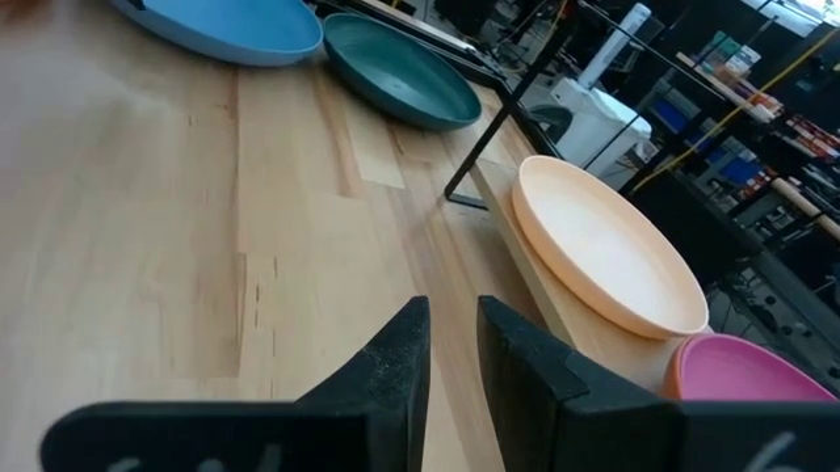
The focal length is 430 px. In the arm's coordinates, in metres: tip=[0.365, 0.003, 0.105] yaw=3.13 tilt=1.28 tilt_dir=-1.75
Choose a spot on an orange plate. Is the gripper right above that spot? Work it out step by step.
Orange plate: pixel (601, 248)
Where the gripper would land: below the image
Error right in the image ≈ 0.191 m
Error up in the image ≈ 0.190 m
Image right, in the arm's axes = (cos(yaw), sin(yaw)) = (cos(3.13), sin(3.13)) = (-1.000, 0.012)
Image up, in the arm's axes = (-sin(yaw), cos(yaw)) = (-0.012, -1.000)
Move = error right × image right + error up × image up = 0.191 × (-1.000, 0.012) + 0.190 × (-0.012, -1.000) = (-0.193, -0.188) m
Goal = tip + move = (0.365, 0.003) + (-0.193, -0.188) = (0.172, -0.185) m
Distance to move = √((-0.193)² + (-0.188)²) = 0.269 m
Lined up (within 0.02 m)? 0.269 ≥ 0.02, so no
